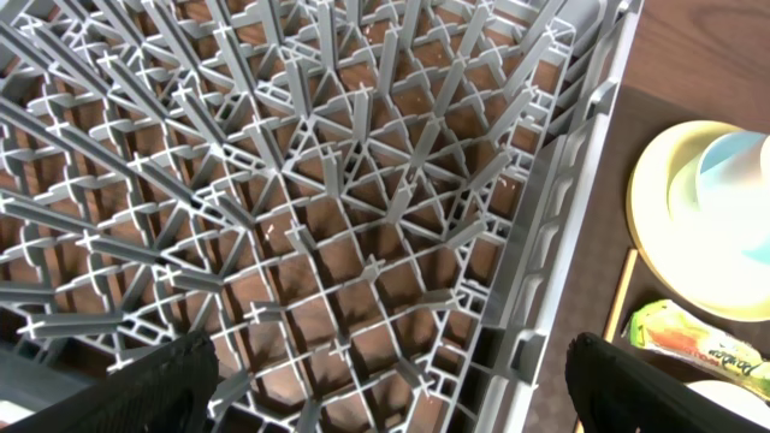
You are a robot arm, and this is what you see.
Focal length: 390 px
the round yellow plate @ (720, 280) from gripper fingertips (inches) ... 15.6
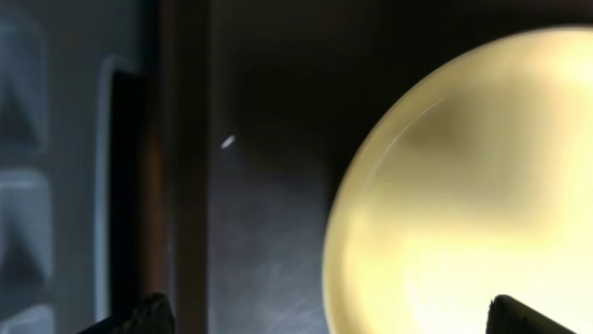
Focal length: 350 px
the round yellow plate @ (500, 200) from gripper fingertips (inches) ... 4.2
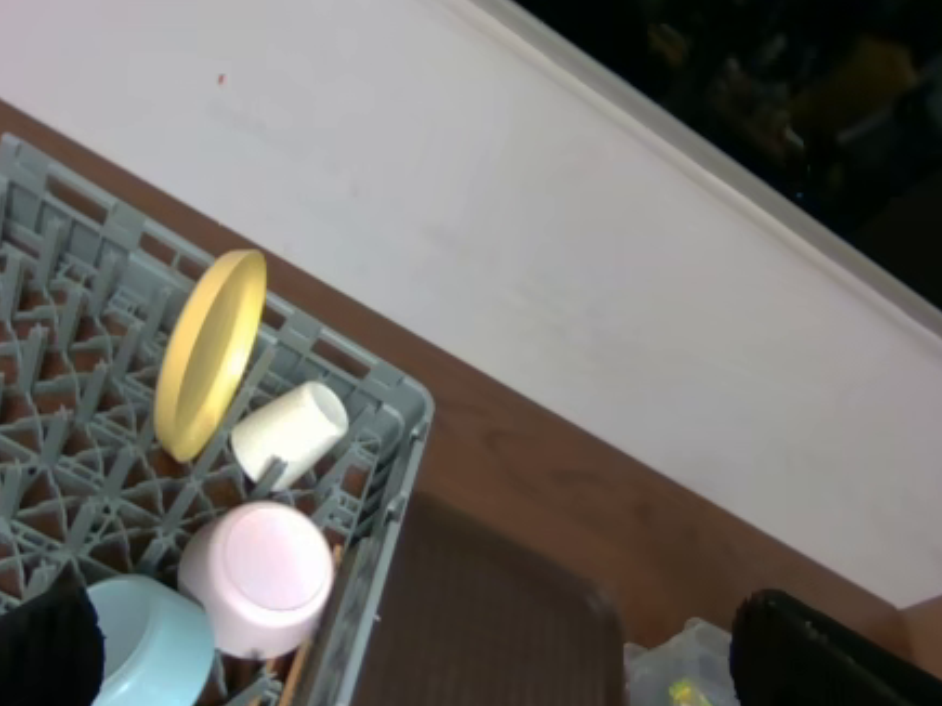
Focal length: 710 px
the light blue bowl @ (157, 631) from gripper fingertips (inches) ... 15.1
